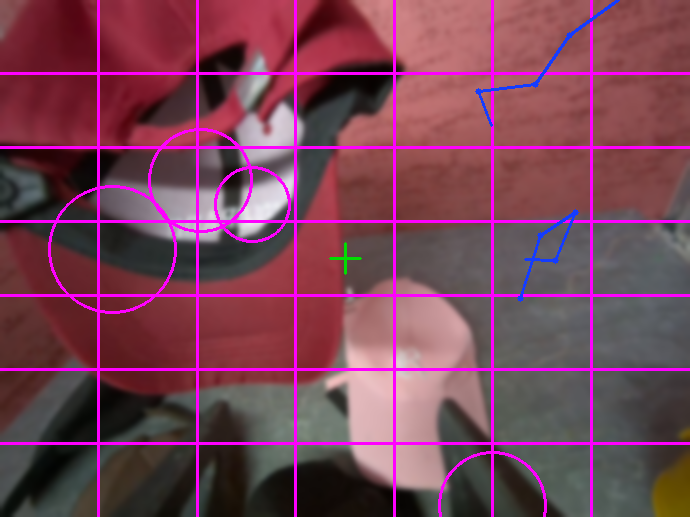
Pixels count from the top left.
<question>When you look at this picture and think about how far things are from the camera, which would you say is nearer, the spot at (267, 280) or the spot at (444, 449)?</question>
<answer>spot at (444, 449)</answer>
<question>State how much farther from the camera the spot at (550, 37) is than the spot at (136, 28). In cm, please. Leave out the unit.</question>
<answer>25.0</answer>
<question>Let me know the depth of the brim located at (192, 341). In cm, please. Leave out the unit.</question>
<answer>19.3</answer>
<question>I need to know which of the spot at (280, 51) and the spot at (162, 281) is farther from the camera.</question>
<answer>spot at (162, 281)</answer>
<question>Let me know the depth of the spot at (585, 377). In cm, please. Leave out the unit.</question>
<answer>35.6</answer>
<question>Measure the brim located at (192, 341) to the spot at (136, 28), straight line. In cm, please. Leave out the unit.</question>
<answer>17.3</answer>
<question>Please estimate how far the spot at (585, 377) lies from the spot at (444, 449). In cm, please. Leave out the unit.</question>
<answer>36.7</answer>
